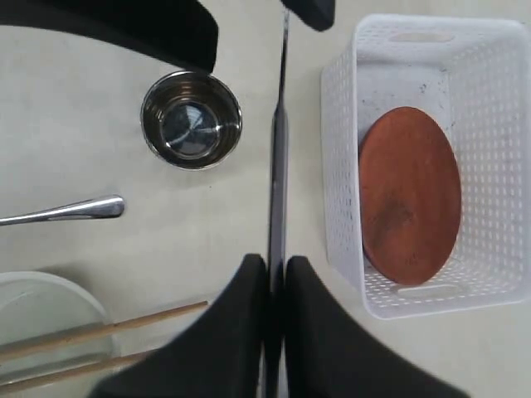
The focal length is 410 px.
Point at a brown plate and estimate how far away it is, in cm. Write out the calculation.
Pixel: (410, 184)
Edges: (407, 107), (414, 284)
Span in the image = √((414 - 407)² + (284 - 107)²) = 177 px
True span ≈ 14.7 cm
Depth = focal length · true span / span in the image = 410 · 14.7 / 177 = 34.1 cm
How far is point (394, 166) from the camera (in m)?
0.341
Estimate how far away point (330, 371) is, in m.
0.061
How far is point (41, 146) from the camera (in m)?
0.324
